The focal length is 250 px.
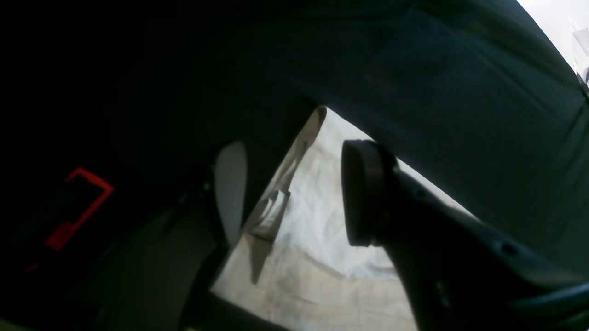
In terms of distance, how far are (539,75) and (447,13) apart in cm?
22.5

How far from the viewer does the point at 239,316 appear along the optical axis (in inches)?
7.73

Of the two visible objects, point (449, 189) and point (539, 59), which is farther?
point (539, 59)

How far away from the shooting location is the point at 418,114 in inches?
12.71

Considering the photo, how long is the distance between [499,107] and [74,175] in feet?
1.742

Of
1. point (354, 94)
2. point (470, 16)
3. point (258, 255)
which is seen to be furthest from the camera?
point (470, 16)

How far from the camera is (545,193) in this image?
0.384m

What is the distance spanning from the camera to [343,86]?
0.945ft

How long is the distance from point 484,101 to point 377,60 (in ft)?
0.642

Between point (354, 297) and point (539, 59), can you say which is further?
point (539, 59)

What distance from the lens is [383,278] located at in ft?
0.795

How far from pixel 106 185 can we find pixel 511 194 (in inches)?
18.88

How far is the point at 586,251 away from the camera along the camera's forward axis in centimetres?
38.7

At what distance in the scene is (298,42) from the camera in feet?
0.917

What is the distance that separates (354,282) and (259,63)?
0.233m

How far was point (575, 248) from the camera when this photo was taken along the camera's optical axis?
379 mm

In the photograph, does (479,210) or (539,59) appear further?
(539,59)

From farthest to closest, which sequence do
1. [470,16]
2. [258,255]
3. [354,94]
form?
[470,16], [354,94], [258,255]

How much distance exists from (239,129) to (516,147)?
41.6 centimetres

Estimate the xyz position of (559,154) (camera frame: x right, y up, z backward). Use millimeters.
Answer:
(446, 24, -421)

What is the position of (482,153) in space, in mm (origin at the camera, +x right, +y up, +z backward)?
(257, 21, -350)

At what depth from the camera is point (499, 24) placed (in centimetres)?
44.0

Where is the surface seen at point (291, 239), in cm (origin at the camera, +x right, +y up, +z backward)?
(-0.6, -6.0, -21.2)
